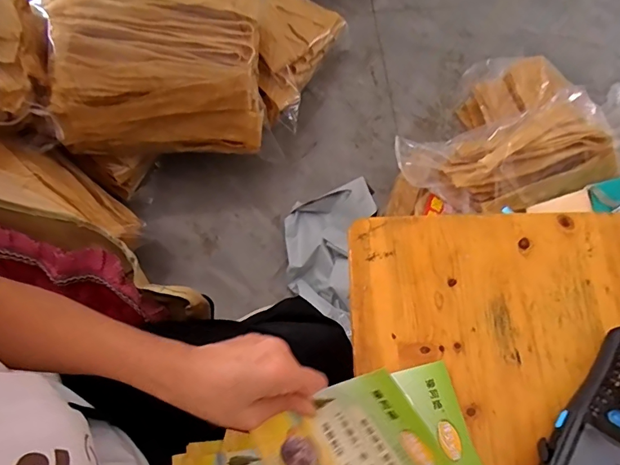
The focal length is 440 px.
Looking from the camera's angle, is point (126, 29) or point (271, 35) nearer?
point (126, 29)

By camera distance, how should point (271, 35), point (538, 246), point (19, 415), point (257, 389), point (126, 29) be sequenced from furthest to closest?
point (271, 35)
point (126, 29)
point (538, 246)
point (257, 389)
point (19, 415)

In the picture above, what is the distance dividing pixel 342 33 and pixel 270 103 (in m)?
0.28

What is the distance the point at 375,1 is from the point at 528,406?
1.08 meters

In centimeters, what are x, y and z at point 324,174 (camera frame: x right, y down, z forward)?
(3.1, -13.5, 104.2)

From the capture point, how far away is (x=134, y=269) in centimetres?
49.7

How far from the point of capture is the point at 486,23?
109.1cm

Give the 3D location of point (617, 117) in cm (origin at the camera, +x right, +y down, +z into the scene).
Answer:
(69.2, -25.8, 106.0)

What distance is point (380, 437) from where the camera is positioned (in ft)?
1.06

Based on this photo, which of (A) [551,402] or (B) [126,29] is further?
(B) [126,29]

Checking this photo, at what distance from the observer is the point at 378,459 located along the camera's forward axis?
32.7 centimetres

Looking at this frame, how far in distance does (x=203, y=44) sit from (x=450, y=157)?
523mm

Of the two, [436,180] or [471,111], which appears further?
[471,111]

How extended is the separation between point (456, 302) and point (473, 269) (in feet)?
0.12

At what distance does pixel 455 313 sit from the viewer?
1.396ft

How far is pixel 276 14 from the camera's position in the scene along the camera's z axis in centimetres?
91.6

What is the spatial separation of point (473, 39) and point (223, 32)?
2.097ft

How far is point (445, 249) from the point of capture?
0.45 meters

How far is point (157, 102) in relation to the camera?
0.78 m

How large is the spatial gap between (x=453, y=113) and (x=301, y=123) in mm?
355

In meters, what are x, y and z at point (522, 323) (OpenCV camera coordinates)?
(0.199, 0.087, 0.424)

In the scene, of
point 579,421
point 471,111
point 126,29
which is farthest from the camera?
point 471,111

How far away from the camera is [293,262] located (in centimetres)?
90.9
